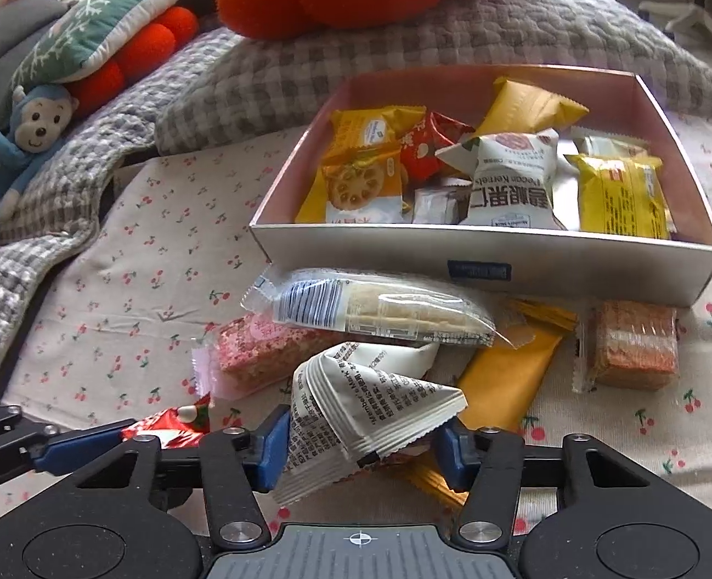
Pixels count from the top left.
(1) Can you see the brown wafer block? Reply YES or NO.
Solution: YES.
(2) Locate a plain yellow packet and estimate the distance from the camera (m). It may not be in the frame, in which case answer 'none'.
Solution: (x=509, y=379), 0.166 meters
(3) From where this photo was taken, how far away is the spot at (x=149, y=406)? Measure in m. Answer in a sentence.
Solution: The camera depth at the spot at (x=149, y=406) is 0.231 meters.
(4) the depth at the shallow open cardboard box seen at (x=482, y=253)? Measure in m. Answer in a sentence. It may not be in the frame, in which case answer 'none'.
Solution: The shallow open cardboard box seen at (x=482, y=253) is at a depth of 0.188 meters.
